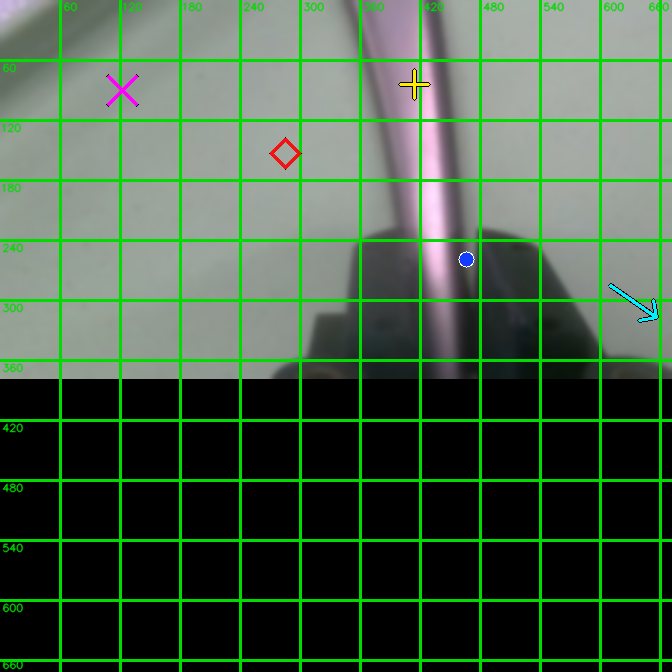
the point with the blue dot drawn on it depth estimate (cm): 10
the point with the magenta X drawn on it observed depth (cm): 12
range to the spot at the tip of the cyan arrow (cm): 11
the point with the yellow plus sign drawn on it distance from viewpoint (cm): 11
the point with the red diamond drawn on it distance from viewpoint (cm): 12
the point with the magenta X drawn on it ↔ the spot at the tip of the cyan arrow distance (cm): 11
